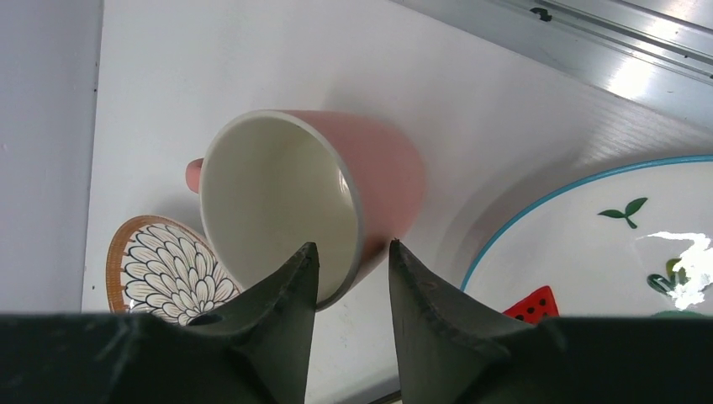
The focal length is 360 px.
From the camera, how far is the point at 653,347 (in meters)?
0.032

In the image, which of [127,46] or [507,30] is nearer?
[507,30]

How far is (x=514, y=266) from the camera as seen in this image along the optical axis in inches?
7.43

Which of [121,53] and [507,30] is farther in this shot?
[121,53]

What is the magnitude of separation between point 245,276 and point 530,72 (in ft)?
0.546

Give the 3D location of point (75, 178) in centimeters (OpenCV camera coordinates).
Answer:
(-32.1, -3.1, 40.9)

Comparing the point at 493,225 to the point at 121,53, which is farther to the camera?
the point at 121,53

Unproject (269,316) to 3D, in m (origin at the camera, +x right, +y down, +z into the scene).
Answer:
(-0.018, 0.023, 0.074)

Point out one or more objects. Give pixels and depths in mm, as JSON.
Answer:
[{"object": "pink mug", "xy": [378, 172], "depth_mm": 144}]

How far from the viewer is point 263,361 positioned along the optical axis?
2.44 inches

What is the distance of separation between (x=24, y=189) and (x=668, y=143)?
0.525m

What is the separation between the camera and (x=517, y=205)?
0.631ft

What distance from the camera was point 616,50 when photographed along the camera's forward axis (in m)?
0.169

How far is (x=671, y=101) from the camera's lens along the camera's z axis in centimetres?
16.1

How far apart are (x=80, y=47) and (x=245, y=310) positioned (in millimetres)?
402

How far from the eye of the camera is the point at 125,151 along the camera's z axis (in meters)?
0.359

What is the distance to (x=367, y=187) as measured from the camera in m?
0.128

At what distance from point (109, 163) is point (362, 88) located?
308mm
